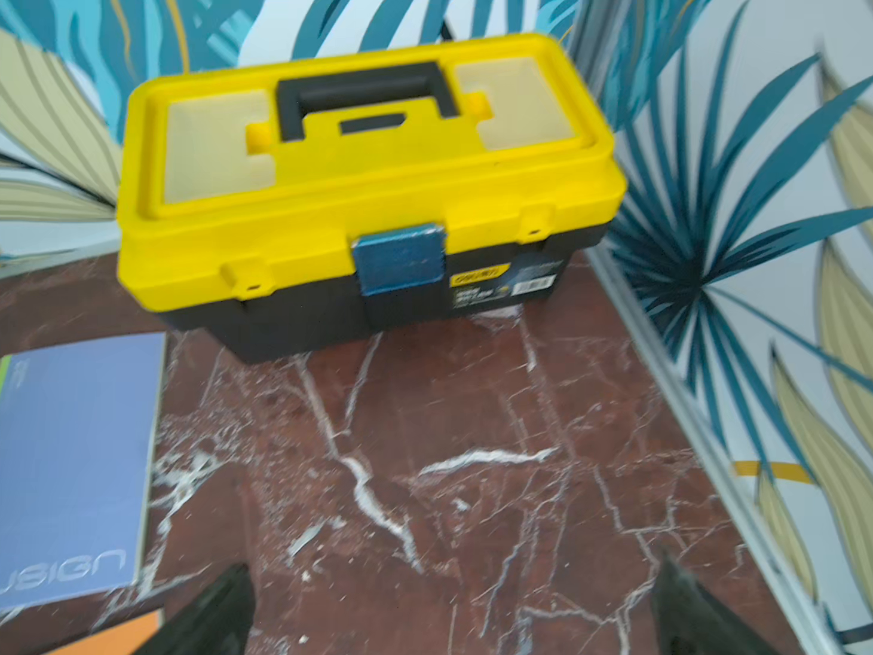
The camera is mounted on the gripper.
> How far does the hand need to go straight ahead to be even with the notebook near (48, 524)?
17.4 centimetres
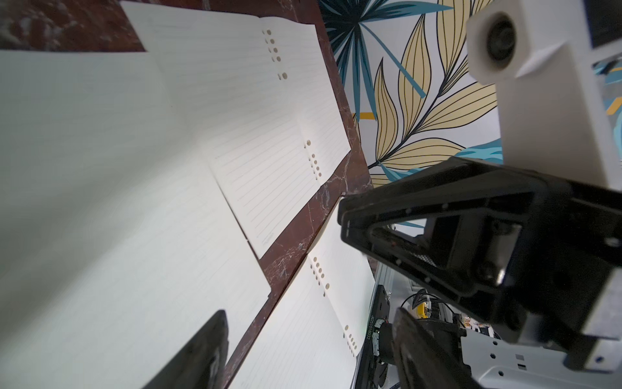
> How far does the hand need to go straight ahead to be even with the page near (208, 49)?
16.8 centimetres
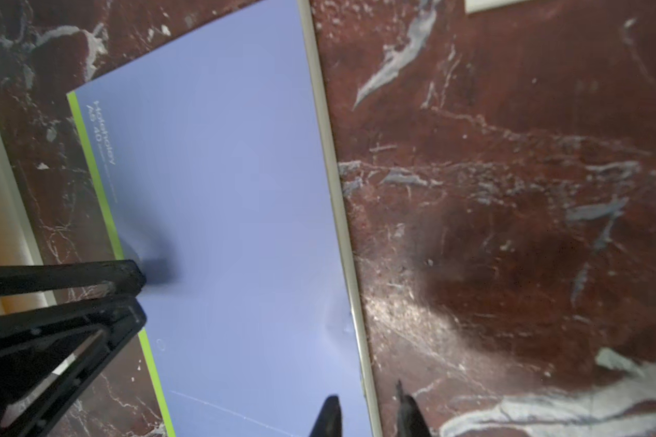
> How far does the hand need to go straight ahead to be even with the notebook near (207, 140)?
7.8 centimetres
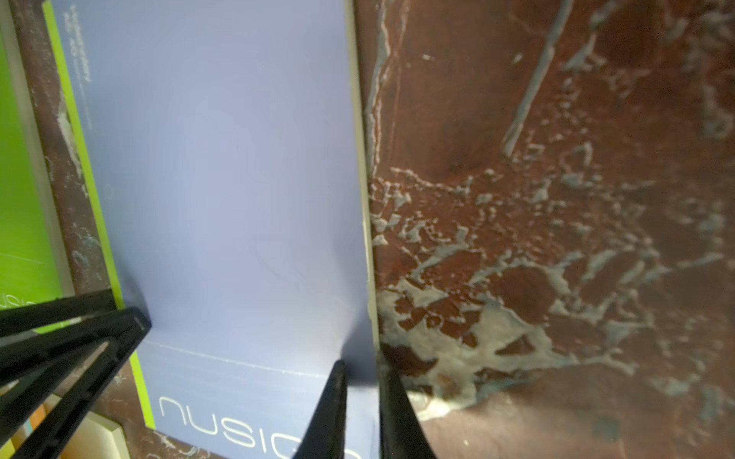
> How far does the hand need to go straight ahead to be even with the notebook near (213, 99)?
3.8 centimetres
